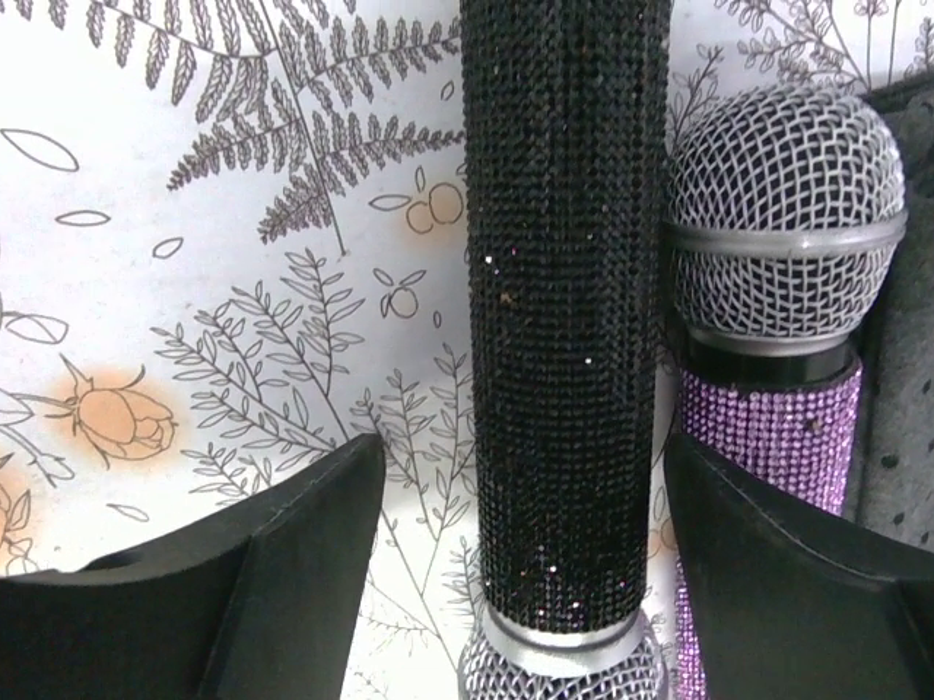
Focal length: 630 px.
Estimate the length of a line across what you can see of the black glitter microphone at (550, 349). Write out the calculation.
Actual size: about 3.5 cm
Edge pixels: (474, 349), (655, 350)
Size in pixels = sqrt((655 - 474)^2 + (350 - 349)^2) = 181 px
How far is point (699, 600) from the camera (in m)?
0.116
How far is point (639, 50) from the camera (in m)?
0.100
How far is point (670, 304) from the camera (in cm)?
14.0
